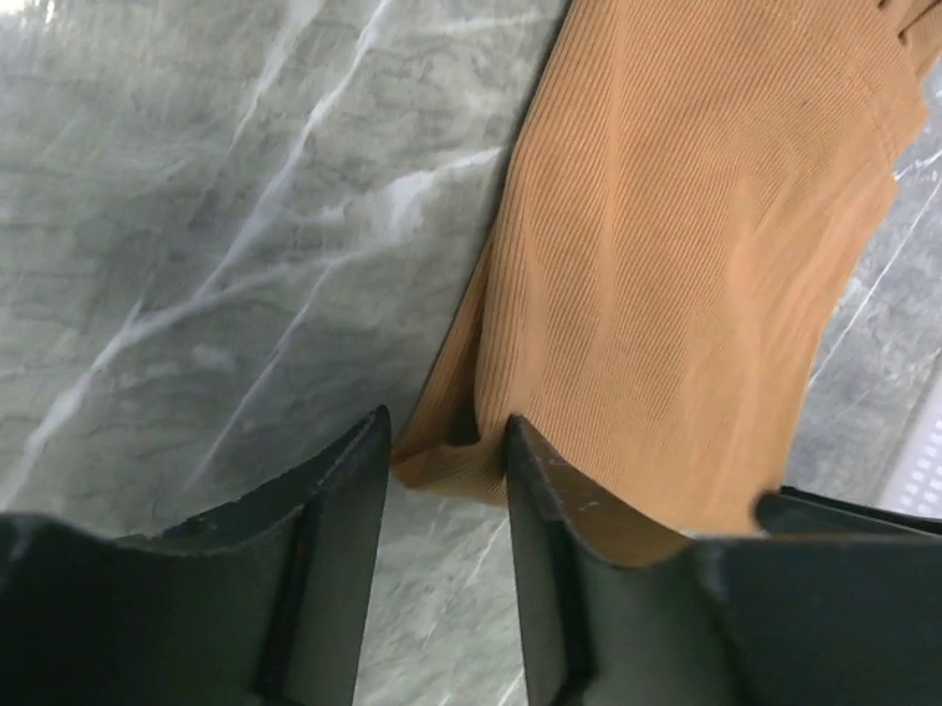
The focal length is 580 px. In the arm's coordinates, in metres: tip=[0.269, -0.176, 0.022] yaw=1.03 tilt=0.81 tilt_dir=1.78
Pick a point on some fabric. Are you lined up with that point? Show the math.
Fabric: pixel (701, 187)
Spot straight below the gripper: (428, 413)
Offset right in the picture ≈ 0.092 m
Offset up in the picture ≈ 0.055 m
Picture right, in the arm's axes = (cos(yaw), sin(yaw)) = (cos(1.03), sin(1.03)) = (0.515, 0.857)
Picture up, in the arm's axes = (-sin(yaw), cos(yaw)) = (-0.857, 0.515)
Move = offset right × picture right + offset up × picture up = 0.092 × (0.515, 0.857) + 0.055 × (-0.857, 0.515) = (0.000, 0.107) m
New position = tip + move = (0.269, -0.176) + (0.000, 0.107) = (0.269, -0.069) m
Length of the move = √(0.000² + 0.107²) = 0.107 m
Lined up (within 0.02 m)? 0.107 ≥ 0.02, so no
